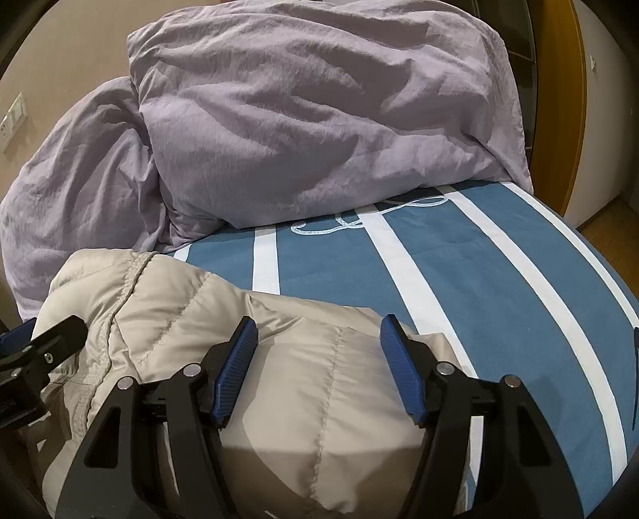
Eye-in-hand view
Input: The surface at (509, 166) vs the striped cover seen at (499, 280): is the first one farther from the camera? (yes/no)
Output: Yes.
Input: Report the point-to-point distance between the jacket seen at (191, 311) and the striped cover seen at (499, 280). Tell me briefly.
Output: They're about 24.7 centimeters apart.
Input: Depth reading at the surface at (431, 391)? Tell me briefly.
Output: Roughly 6.8 centimeters.
